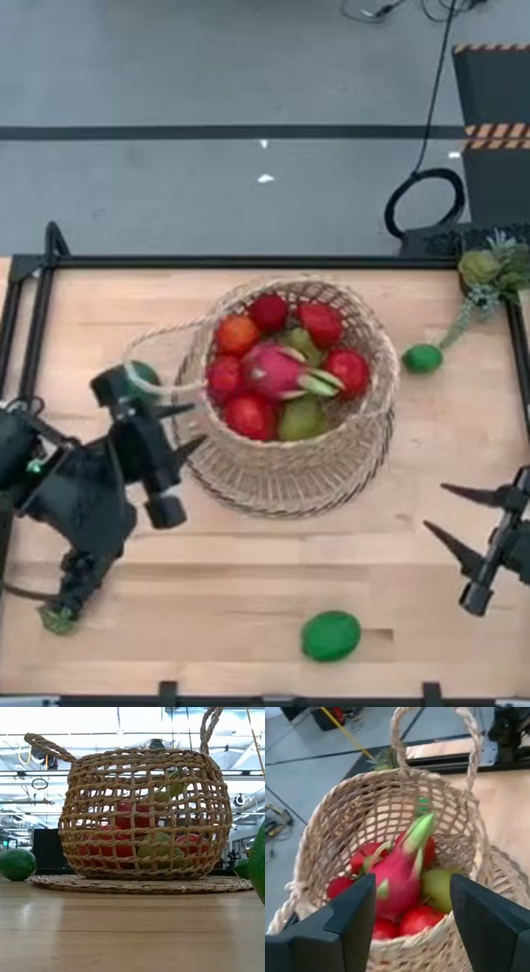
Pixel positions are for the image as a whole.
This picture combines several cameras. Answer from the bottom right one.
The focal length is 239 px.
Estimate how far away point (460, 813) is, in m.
0.341
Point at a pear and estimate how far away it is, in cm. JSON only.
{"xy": [441, 887], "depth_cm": 37.3}
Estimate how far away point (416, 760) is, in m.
0.759
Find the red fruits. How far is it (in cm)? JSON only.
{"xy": [419, 919], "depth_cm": 34.5}
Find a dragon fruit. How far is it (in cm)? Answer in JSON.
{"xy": [397, 872], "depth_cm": 33.9}
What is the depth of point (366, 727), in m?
3.596
